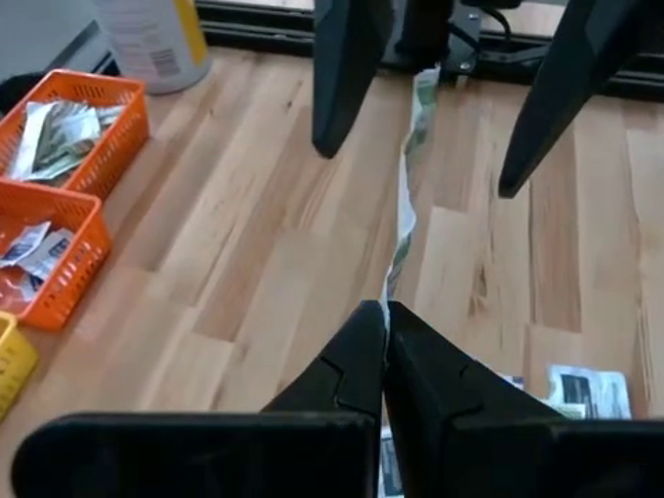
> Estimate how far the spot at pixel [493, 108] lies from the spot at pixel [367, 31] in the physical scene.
40.6 cm
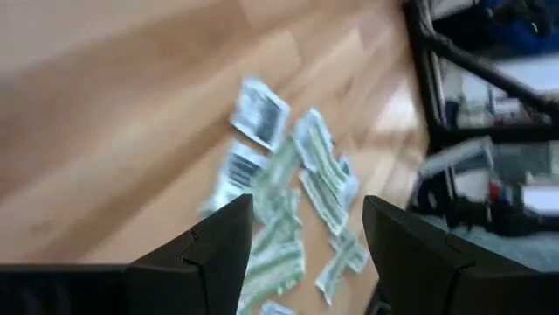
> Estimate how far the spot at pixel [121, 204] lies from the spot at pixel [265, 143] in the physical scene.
11.9 cm
